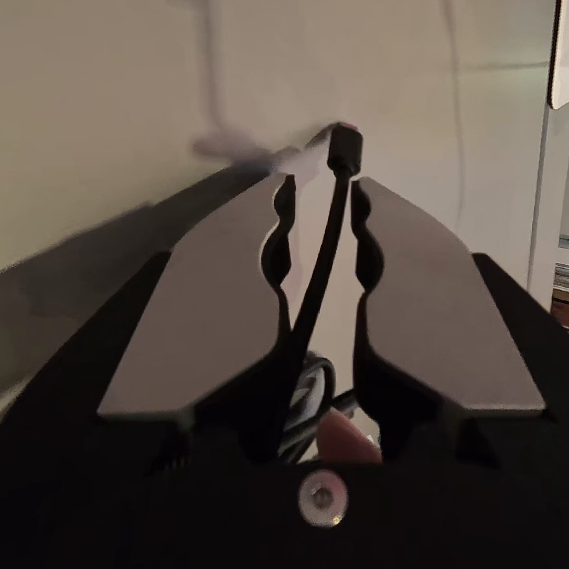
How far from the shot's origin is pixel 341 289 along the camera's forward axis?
0.631 feet

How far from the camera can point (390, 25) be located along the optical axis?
0.163 m

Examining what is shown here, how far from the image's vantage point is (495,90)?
0.886ft

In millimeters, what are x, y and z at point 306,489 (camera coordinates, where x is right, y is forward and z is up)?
(3, 58, -24)

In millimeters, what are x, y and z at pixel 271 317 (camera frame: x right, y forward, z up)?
(-2, 82, -5)

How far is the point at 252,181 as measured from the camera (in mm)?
137

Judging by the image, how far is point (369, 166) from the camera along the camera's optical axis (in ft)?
0.597

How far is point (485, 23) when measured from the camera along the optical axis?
9.05 inches

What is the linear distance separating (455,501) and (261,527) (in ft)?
0.075

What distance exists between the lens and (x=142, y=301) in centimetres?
8.8

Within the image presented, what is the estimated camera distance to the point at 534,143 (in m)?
0.378

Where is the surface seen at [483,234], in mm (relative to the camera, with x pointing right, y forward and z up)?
(162, 322, 42)

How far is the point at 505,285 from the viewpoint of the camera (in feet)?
0.273
